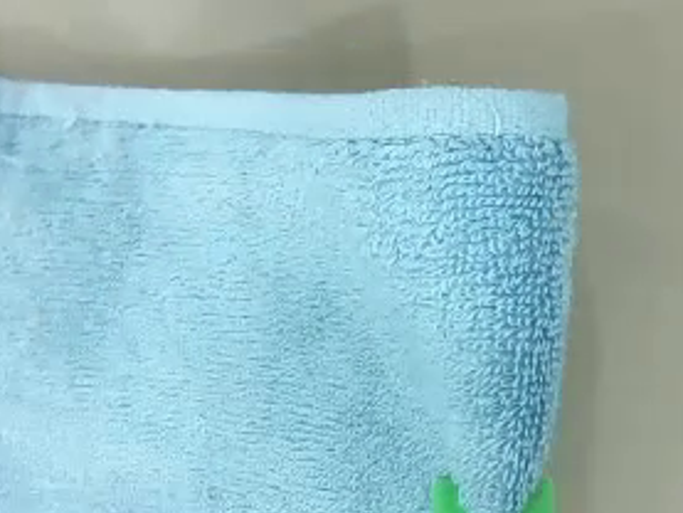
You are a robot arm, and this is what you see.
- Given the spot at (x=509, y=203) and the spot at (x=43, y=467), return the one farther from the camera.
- the spot at (x=43, y=467)
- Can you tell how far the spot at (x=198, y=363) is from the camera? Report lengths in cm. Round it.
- 18 centimeters
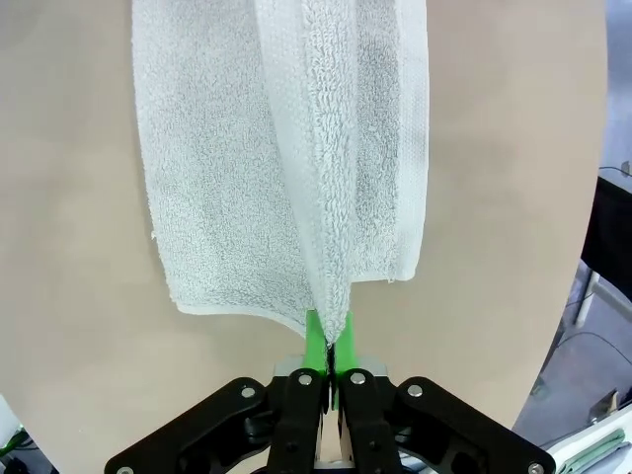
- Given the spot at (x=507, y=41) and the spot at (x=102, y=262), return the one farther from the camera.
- the spot at (x=102, y=262)
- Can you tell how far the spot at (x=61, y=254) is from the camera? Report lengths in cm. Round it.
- 21 centimeters
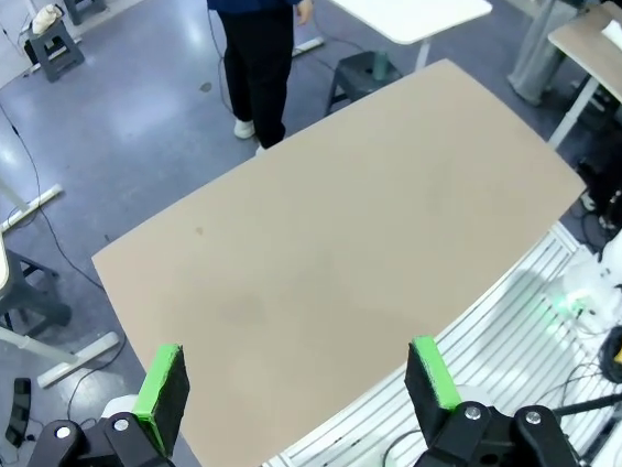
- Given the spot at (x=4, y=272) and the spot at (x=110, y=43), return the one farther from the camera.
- the spot at (x=110, y=43)
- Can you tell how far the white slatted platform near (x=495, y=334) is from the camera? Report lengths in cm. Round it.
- 92 centimeters
